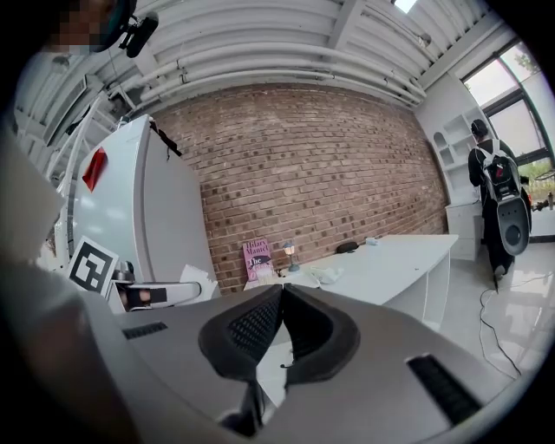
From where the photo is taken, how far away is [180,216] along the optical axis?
508 millimetres

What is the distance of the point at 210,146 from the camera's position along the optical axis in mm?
887

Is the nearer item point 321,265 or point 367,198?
point 321,265

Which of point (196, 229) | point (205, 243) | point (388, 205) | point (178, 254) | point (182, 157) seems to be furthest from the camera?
point (388, 205)

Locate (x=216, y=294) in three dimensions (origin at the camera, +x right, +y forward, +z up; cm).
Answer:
(-39.1, 68.5, -44.8)

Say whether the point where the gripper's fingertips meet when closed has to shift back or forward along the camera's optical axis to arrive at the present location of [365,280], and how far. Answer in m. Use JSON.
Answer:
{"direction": "forward", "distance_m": 0.342}

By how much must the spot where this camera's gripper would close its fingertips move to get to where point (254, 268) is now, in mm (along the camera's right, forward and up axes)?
(-155, 665, -243)

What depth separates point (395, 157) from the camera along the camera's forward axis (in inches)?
44.05

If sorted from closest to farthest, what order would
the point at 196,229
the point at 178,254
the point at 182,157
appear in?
the point at 178,254 < the point at 196,229 < the point at 182,157

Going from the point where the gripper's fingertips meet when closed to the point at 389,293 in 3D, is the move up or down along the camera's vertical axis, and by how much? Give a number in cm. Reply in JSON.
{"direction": "down", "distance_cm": 18.3}

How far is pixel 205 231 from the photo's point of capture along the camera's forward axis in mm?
833

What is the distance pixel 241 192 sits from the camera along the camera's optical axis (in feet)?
2.90

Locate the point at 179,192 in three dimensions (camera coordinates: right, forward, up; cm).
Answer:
(-48.1, 52.1, 13.4)

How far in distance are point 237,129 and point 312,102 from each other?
2.711 ft

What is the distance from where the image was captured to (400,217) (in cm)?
104.6

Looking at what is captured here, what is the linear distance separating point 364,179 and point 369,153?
33.7 centimetres

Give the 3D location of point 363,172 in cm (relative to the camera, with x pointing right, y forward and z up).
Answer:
(74.7, 103.0, 43.6)

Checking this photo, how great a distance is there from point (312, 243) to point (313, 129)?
38.37 inches

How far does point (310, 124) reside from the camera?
3.318 ft

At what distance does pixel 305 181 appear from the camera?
37.36 inches

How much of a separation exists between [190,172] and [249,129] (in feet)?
1.98

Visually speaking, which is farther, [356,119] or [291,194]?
[356,119]

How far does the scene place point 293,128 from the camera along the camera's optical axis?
985 mm

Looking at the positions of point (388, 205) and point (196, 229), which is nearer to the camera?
point (196, 229)

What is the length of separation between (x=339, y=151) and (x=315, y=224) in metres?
0.69

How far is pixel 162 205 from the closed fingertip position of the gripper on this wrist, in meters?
0.53

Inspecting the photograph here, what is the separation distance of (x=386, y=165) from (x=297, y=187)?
103.3 cm
